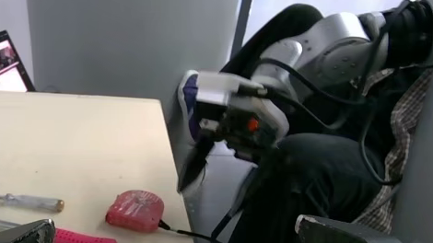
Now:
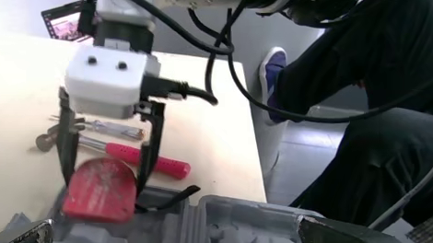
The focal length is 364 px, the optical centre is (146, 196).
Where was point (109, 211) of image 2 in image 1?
out of view
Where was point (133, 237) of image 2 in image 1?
out of view
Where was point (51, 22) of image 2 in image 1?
out of view
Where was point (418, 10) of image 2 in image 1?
hidden
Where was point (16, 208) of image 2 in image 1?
out of view
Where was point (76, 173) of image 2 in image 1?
out of view
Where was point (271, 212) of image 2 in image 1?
out of view
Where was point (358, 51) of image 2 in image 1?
hidden
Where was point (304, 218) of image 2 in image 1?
on the gripper
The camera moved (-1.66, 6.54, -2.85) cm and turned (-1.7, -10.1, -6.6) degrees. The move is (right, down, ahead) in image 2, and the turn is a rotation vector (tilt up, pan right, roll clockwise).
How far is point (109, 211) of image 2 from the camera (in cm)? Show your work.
Same point in image 1: out of view, so can't triangulate
Depth by eye ≈ 29.2 cm
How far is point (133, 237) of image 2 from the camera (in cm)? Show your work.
Same point in image 1: out of view, so can't triangulate
Depth by eye ≈ 28.8 cm
